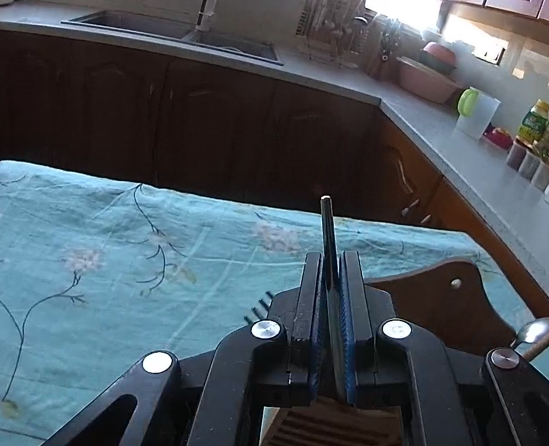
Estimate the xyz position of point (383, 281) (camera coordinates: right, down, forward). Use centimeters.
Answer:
(6.1, 3.5, 19.4)

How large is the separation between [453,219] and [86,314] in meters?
0.707

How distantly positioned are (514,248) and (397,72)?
1173 mm

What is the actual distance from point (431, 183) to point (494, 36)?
3.341 ft

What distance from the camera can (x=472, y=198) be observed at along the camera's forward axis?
64.5 centimetres

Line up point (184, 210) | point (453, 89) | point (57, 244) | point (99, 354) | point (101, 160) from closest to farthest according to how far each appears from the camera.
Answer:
point (99, 354), point (57, 244), point (184, 210), point (101, 160), point (453, 89)

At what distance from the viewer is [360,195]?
1.165 meters

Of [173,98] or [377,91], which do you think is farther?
[377,91]

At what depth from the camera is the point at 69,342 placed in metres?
0.257

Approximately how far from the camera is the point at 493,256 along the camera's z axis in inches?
22.59

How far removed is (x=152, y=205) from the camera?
0.427 metres

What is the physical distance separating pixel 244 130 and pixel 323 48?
22.01 inches

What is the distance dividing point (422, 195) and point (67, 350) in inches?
32.16

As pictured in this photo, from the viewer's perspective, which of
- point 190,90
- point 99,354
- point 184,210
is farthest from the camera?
point 190,90

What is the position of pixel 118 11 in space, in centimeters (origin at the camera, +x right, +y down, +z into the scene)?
(-73.5, -88.8, 125.1)

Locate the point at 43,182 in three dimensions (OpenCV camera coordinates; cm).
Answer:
(-30.5, -3.9, 38.9)

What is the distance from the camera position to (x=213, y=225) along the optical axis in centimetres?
43.3

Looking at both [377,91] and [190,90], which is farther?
[377,91]

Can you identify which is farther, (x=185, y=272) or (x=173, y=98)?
(x=173, y=98)

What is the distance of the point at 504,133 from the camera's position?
108.0cm

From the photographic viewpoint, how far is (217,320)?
0.329 metres

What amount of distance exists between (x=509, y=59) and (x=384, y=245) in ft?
4.094

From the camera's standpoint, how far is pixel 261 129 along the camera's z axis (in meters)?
1.136
